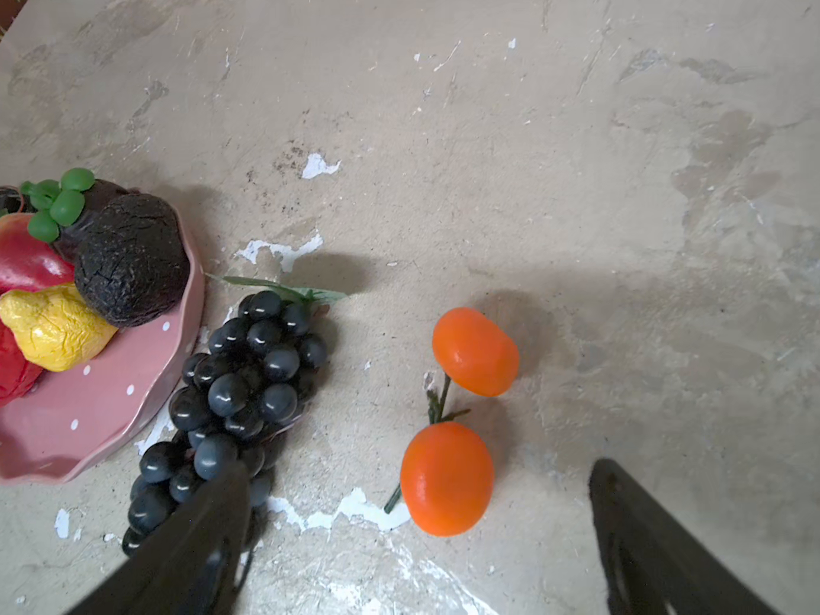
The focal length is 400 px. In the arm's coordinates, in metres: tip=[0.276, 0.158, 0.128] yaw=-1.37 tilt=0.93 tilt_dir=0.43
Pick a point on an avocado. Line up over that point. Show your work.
Avocado: pixel (134, 268)
Spot straight below the gripper: (476, 473)
Error right in the picture: about -0.195 m
Error up in the picture: about 0.100 m
Picture right, in the arm's axes = (cos(yaw), sin(yaw)) = (cos(-1.37), sin(-1.37)) = (0.199, -0.980)
Picture up, in the arm's axes = (-sin(yaw), cos(yaw)) = (0.980, 0.199)
Move = error right * picture right + error up * picture up = -0.195 * (0.199, -0.980) + 0.100 * (0.980, 0.199) = (0.059, 0.211) m
Goal = tip + move = (0.276, 0.158) + (0.059, 0.211) = (0.335, 0.369) m
Distance to move = sqrt(0.059^2 + 0.211^2) = 0.219 m
Already lined up (within 0.02 m)? 0.219 >= 0.02, so no
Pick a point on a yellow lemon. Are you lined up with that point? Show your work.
Yellow lemon: pixel (63, 332)
Spot straight below the gripper: (476, 473)
Error right in the picture: about -0.249 m
Error up in the picture: about 0.068 m
Picture right, in the arm's axes = (cos(yaw), sin(yaw)) = (cos(-1.37), sin(-1.37)) = (0.199, -0.980)
Picture up, in the arm's axes = (-sin(yaw), cos(yaw)) = (0.980, 0.199)
Move = error right * picture right + error up * picture up = -0.249 * (0.199, -0.980) + 0.068 * (0.980, 0.199) = (0.017, 0.258) m
Goal = tip + move = (0.276, 0.158) + (0.017, 0.258) = (0.293, 0.416) m
Distance to move = sqrt(0.017^2 + 0.258^2) = 0.259 m
Lined up (within 0.02 m)? 0.259 >= 0.02, so no
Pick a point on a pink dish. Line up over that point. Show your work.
Pink dish: pixel (39, 438)
Spot straight below the gripper: (476, 473)
Error right in the picture: about -0.303 m
Error up in the picture: about 0.013 m
Picture right, in the arm's axes = (cos(yaw), sin(yaw)) = (cos(-1.37), sin(-1.37)) = (0.199, -0.980)
Picture up, in the arm's axes = (-sin(yaw), cos(yaw)) = (0.980, 0.199)
Move = error right * picture right + error up * picture up = -0.303 * (0.199, -0.980) + 0.013 * (0.980, 0.199) = (-0.048, 0.300) m
Goal = tip + move = (0.276, 0.158) + (-0.048, 0.300) = (0.228, 0.458) m
Distance to move = sqrt((-0.048)^2 + 0.300^2) = 0.304 m
Already lined up (within 0.02 m)? 0.304 >= 0.02, so no
